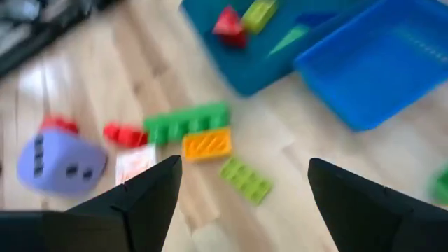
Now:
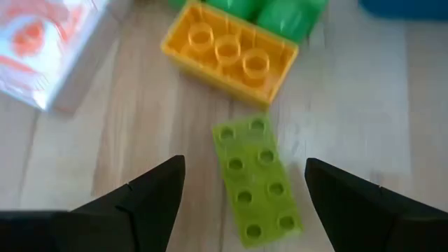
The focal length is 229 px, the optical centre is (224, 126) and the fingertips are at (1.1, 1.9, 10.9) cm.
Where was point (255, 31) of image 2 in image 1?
[211, 132]
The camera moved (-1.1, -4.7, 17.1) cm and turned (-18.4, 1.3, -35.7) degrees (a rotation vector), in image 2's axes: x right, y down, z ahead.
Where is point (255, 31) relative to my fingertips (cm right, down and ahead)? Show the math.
In image 1: (211, 132)
Lens distortion: small, but the parallax is too slight for a reliable depth
Estimated depth ≈ 11.4 cm
Right of the camera = (x − centre x) × depth / focal length = (255 − 224) × 11.4 / 229 = 1.5 cm
Down from the camera = (y − centre y) × depth / focal length = (31 − 126) × 11.4 / 229 = -4.7 cm
From the fingertips = (right, down, depth) − fingertips = (1.5, -4.7, 11.4) − (1.1, 1.9, 10.9) = (0.4, -6.6, 0.5) cm
Would closing now pinch that exact spot? no
